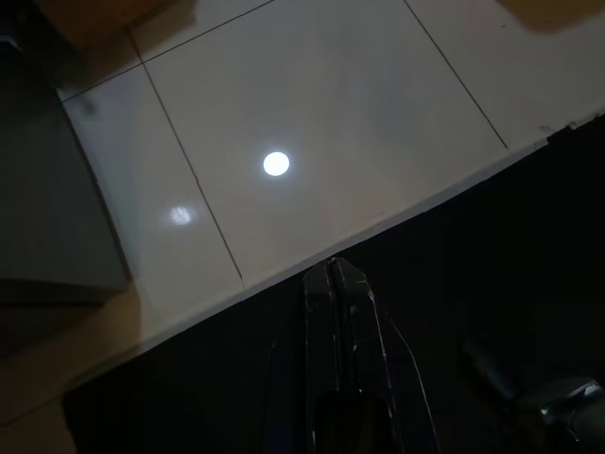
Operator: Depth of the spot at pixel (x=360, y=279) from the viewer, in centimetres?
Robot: 9.0 cm
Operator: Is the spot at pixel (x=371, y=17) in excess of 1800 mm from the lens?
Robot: No
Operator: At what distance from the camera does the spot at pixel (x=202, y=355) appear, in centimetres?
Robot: 73.0 cm
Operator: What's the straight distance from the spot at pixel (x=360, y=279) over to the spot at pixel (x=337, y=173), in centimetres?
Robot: 72.7 cm
